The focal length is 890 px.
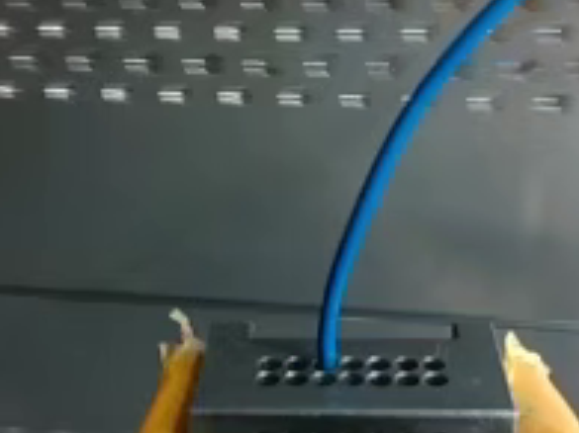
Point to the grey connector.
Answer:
[351,413]

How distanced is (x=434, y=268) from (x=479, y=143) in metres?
0.042

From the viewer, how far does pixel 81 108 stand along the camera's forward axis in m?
0.302

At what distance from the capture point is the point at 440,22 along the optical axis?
0.270 m

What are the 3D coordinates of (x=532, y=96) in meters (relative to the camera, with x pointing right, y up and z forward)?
(0.073, 0.036, 0.267)

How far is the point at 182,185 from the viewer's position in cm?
29.8

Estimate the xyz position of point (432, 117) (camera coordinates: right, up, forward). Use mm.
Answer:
(44, 31, 275)

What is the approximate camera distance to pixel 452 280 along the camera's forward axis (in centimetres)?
28.1

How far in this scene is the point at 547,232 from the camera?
0.272 metres

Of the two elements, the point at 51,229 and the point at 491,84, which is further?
the point at 51,229

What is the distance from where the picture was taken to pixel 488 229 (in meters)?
0.276

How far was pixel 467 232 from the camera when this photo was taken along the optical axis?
0.911 ft

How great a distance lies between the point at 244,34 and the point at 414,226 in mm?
81

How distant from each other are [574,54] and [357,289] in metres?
0.098

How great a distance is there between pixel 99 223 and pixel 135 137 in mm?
33

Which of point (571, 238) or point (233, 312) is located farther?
point (233, 312)

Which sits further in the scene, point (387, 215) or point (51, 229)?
point (51, 229)

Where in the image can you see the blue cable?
(393, 146)

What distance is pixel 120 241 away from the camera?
30.7 centimetres
